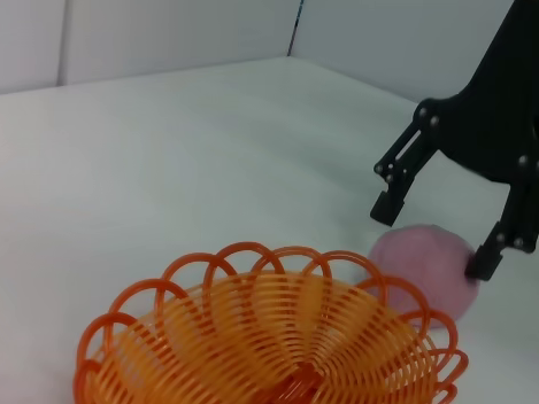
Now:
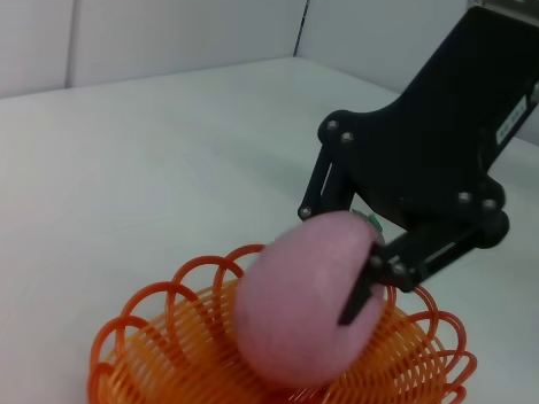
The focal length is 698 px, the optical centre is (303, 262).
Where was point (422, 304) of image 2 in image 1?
[414, 303]
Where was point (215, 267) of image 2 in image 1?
[205, 265]
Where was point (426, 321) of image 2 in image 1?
[418, 320]
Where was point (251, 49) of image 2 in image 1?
[245, 49]
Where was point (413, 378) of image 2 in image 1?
[404, 376]
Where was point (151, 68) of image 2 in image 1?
[144, 66]
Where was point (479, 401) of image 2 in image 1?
[471, 400]
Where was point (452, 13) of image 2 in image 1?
[446, 13]
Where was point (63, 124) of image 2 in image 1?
[55, 121]
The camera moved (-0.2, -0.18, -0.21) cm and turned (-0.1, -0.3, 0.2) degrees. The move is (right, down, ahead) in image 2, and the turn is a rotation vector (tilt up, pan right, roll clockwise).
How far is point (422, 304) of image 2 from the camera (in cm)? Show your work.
Same point in image 1: (414, 303)
Lens distortion: small
With the camera's turn undone = (414, 303) rotated by (0.1, 0.3, -0.2) degrees = (418, 301)
Parallax in x = 418 - 422 = -4 px, too small to triangulate
Depth ≈ 39.2 cm
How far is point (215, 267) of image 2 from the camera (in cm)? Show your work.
Same point in image 1: (205, 265)
Lens distortion: small
With the camera's turn undone = (205, 265) rotated by (0.1, 0.3, -0.2) degrees = (209, 264)
Parallax in x = 209 - 215 = -6 px, too small to triangulate
Depth ≈ 37.0 cm
